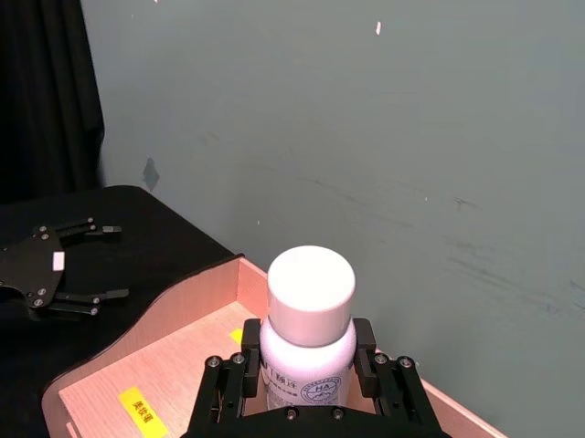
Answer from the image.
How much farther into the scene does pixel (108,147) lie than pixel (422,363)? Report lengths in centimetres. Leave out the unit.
46.4

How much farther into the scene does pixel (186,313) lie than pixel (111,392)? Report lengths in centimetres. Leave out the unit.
6.5

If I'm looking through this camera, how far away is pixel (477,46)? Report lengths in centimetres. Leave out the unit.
30.3

